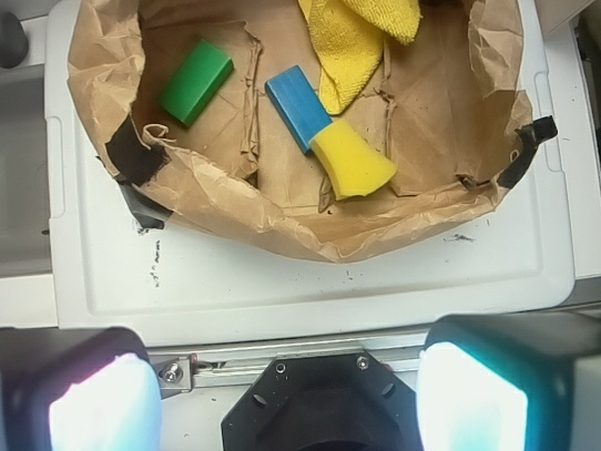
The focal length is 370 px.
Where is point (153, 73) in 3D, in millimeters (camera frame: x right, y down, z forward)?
(-117, -122, 280)

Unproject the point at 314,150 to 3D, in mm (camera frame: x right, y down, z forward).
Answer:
(10, -53, 259)

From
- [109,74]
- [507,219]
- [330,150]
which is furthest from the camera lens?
[507,219]

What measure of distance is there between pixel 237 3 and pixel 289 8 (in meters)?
0.042

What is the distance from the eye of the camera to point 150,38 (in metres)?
0.280

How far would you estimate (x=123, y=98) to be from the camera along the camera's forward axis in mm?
169

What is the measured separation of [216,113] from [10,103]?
218mm

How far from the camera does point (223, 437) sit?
26.6 cm

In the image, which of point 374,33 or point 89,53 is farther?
point 374,33

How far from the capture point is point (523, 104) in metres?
0.185

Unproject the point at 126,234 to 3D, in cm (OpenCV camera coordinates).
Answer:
(-13.6, 0.7, 27.8)

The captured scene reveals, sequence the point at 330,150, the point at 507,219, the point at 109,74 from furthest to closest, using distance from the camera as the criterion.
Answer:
the point at 507,219 → the point at 330,150 → the point at 109,74

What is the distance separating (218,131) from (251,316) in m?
0.146

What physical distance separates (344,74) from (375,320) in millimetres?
190

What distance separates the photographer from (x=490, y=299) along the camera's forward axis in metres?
0.287

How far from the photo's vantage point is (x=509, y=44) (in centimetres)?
19.3

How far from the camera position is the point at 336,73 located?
11.01 inches

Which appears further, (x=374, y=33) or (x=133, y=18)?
(x=374, y=33)

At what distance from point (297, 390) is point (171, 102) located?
234mm

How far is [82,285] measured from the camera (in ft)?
0.900

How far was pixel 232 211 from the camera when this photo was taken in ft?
0.538

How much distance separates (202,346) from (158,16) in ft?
0.866

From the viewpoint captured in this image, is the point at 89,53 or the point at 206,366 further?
the point at 206,366
